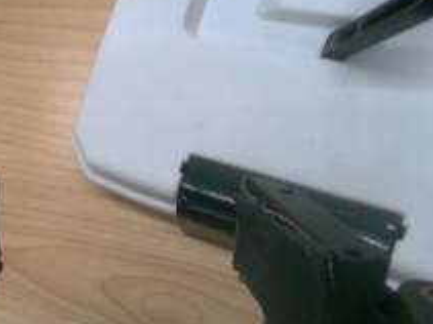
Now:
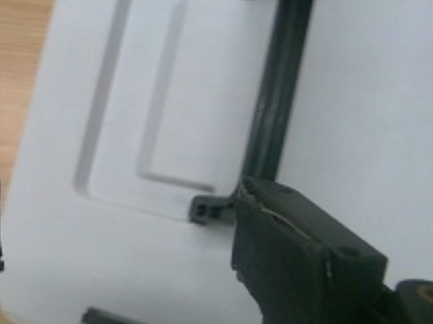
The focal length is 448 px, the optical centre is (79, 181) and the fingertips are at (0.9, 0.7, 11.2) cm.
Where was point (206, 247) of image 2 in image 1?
[343, 84]
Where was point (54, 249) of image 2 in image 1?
[154, 93]
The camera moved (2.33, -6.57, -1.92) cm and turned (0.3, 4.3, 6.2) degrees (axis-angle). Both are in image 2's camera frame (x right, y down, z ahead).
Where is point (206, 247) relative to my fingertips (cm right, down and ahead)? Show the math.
In image 1: (343, 84)
Lens distortion: small
With the camera's turn undone = (343, 84) rotated by (-0.3, -4.3, -6.2) degrees = (288, 65)
Parallax in y = 65 - 247 = -182 px
Pixels from centre = 65 - 181 = -116 px
Depth = (focal length × move down - pixels from centre × move ahead) / parallax = (448 × (-6.57) - (-116) × (-1.92)) / (-182) = (-2943.36 - 222.72) / (-182) = -3166.08 / (-182) = 17.4 cm
Right of the camera = (x - centre x) × depth / focal length = (206 - 79) × 17.4 / 448 = 4.9 cm
Down from the camera = (y - centre y) × depth / focal length = (247 - 181) × 17.4 / 448 = 2.6 cm
From the fingertips = (right, down, depth) - fingertips = (4.9, 2.6, 17.4) - (0.9, 0.7, 11.2) = (4.0, 1.9, 6.2) cm
If I closed now, would that point be between the fingertips? no
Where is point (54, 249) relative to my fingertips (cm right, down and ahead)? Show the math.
In image 1: (154, 93)
Lens distortion: small
With the camera's turn undone = (154, 93) rotated by (-0.3, -4.3, -6.2) degrees = (110, 90)
Parallax in y = 90 - 249 = -159 px
Pixels from centre = 90 - 181 = -91 px
Depth = (focal length × move down - pixels from centre × move ahead) / parallax = (448 × (-6.57) - (-91) × (-1.92)) / (-159) = (-2943.36 - 174.72) / (-159) = -3118.08 / (-159) = 19.6 cm
Right of the camera = (x - centre x) × depth / focal length = (54 - 79) × 19.6 / 448 = -1.1 cm
Down from the camera = (y - centre y) × depth / focal length = (249 - 181) × 19.6 / 448 = 3.0 cm
From the fingertips = (right, down, depth) - fingertips = (-1.1, 3.0, 19.6) - (0.9, 0.7, 11.2) = (-2.0, 2.3, 8.4) cm
If I closed now, would that point be between the fingertips? no
